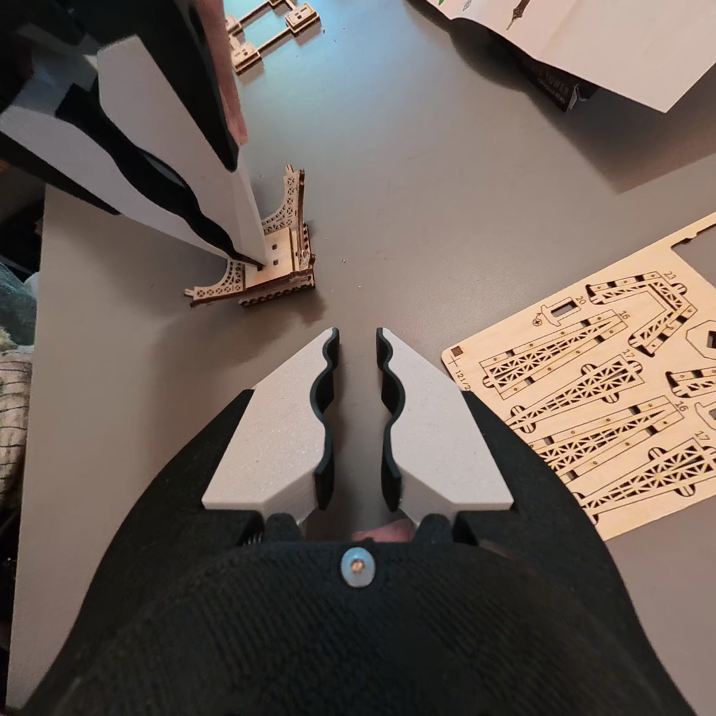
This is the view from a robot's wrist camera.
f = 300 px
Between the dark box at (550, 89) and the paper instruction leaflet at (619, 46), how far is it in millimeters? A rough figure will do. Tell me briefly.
38mm or so.

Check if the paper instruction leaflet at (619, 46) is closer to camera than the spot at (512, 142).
yes

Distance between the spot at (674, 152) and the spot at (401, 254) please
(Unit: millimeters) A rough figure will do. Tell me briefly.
Somewhere around 139mm.

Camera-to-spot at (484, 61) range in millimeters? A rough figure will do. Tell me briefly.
Somewhere near 196mm.

